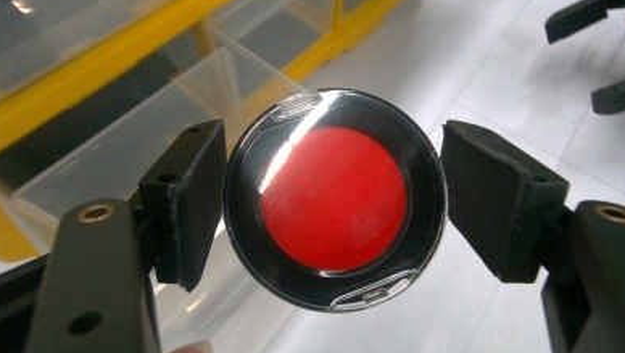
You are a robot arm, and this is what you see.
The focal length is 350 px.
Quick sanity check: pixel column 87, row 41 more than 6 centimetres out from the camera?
yes
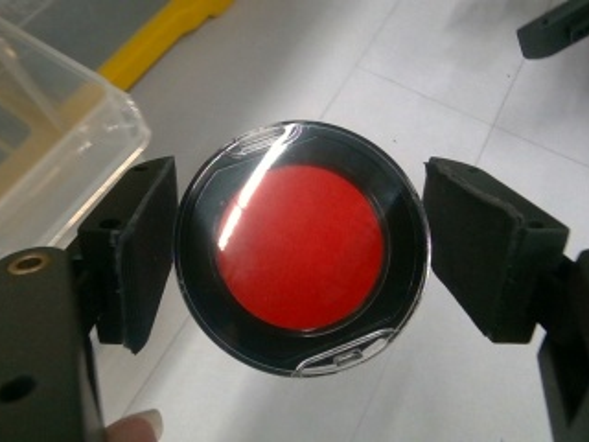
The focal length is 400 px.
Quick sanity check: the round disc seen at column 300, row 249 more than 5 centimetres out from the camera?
yes
